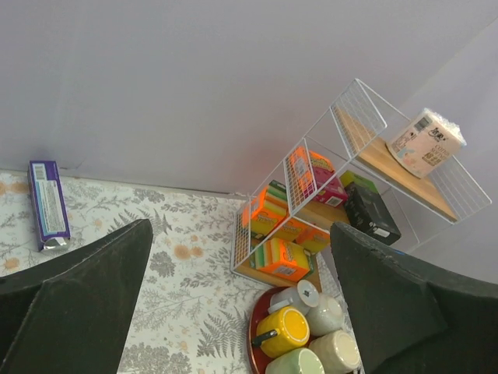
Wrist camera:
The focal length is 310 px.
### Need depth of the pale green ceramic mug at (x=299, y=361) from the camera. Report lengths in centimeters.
Estimated at 57 centimeters.

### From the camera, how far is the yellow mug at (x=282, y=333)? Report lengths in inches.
About 24 inches from the camera.

